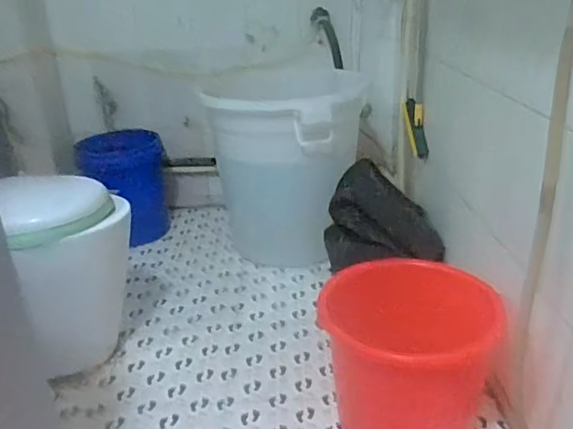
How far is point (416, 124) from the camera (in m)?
1.77
